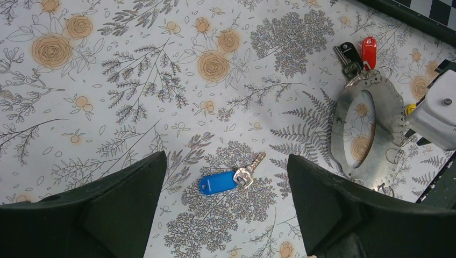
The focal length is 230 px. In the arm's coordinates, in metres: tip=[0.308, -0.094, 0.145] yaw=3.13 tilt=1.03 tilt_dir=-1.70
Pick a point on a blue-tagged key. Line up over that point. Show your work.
Blue-tagged key: pixel (217, 183)
Going straight down, the gripper lands at: (206, 162)
Error right in the image ≈ 0.014 m
Error up in the image ≈ -0.024 m
Image right, in the arm's axes = (cos(yaw), sin(yaw)) = (cos(3.13), sin(3.13)) = (-1.000, 0.012)
Image up, in the arm's axes = (-sin(yaw), cos(yaw)) = (-0.012, -1.000)
Move = error right × image right + error up × image up = 0.014 × (-1.000, 0.012) + (-0.024) × (-0.012, -1.000) = (-0.014, 0.024) m
Goal = tip + move = (0.308, -0.094) + (-0.014, 0.024) = (0.294, -0.070) m
Length of the move = √((-0.014)² + 0.024²) = 0.028 m
Lined up already (within 0.02 m)? 0.028 ≥ 0.02, so no
